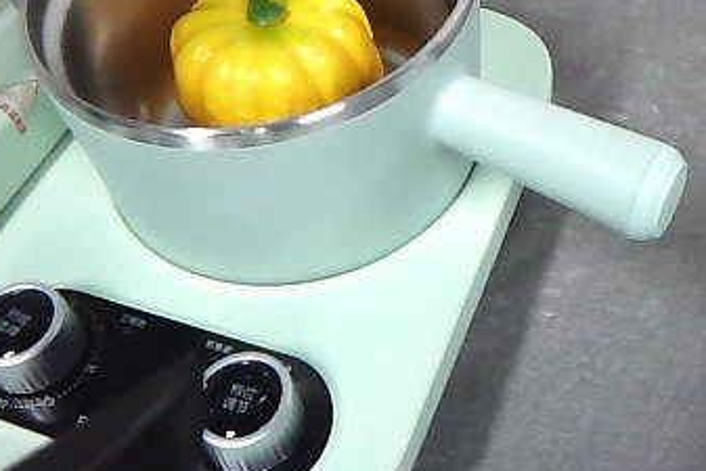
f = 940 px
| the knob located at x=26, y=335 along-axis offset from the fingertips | 6.5 inches |
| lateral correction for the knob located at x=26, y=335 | left |
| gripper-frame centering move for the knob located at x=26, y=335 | left by 5.6 inches; down by 3.7 inches |
